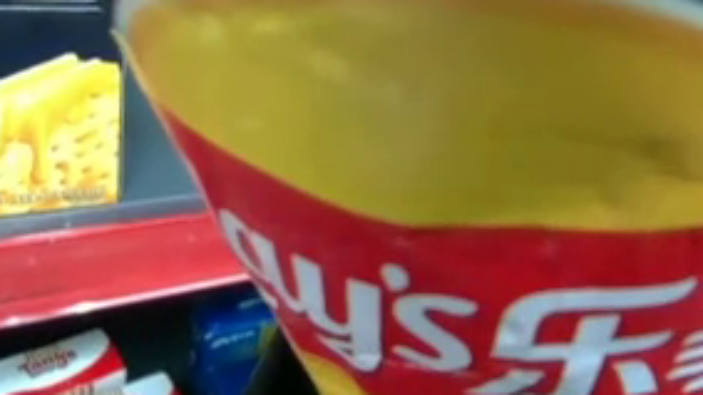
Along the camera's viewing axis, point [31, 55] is 34.4 centimetres out.
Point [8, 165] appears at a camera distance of 36.9 centimetres.
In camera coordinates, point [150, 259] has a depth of 40.5 centimetres.
